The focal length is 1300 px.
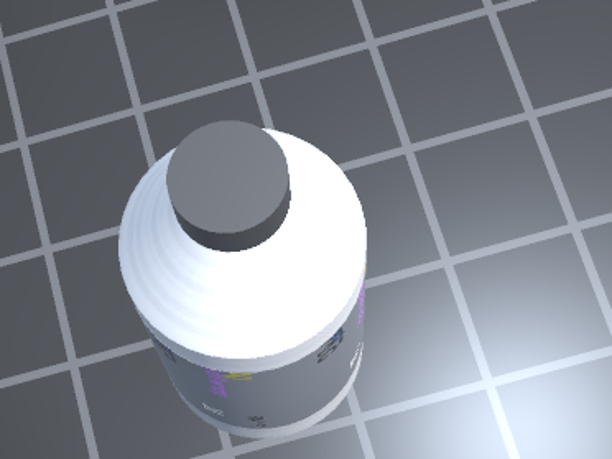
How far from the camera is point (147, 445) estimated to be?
1.434ft

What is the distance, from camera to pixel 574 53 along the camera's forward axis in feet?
1.594

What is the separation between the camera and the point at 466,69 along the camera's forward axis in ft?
1.592

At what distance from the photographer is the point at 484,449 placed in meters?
0.434

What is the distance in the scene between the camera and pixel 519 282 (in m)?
0.455
